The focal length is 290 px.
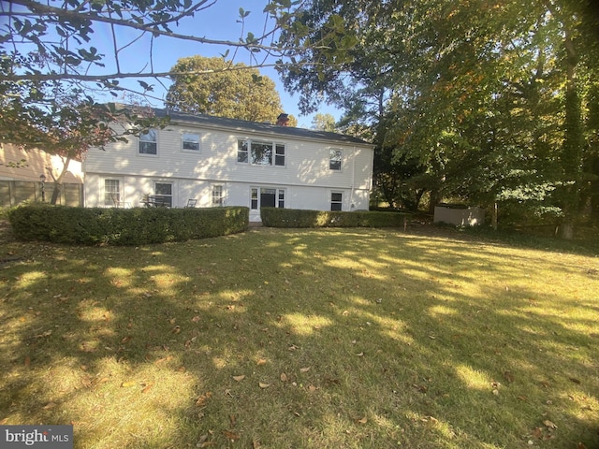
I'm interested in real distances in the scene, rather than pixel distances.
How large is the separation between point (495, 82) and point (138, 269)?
1381cm

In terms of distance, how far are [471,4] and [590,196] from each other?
11.1 metres

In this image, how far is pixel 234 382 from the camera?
267 centimetres

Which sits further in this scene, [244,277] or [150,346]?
[244,277]

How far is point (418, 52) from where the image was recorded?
11.6 metres

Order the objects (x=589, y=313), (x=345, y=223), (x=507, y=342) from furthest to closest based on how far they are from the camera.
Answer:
1. (x=345, y=223)
2. (x=589, y=313)
3. (x=507, y=342)

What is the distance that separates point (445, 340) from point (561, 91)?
1508 centimetres

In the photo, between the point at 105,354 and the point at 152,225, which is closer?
the point at 105,354

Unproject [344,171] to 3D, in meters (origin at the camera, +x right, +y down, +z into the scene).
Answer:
(2.86, -3.34, 17.98)

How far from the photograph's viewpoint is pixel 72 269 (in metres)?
5.19

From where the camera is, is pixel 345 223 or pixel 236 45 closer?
pixel 236 45

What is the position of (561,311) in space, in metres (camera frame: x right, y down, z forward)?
(4.12, 1.36, 4.49)

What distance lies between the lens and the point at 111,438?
6.69 feet

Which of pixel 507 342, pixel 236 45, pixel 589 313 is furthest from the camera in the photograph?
pixel 589 313

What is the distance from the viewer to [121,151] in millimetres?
13398

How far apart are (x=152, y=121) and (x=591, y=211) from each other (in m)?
21.2

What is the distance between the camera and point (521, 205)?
11.9 m

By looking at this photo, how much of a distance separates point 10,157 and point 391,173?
2460 centimetres

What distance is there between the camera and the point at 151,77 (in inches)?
111

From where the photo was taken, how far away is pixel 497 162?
12.0 meters

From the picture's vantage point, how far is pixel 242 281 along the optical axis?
523 centimetres

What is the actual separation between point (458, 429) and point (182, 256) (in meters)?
5.88

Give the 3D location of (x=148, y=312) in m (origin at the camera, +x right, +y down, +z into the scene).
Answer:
(-2.06, 1.20, 3.88)
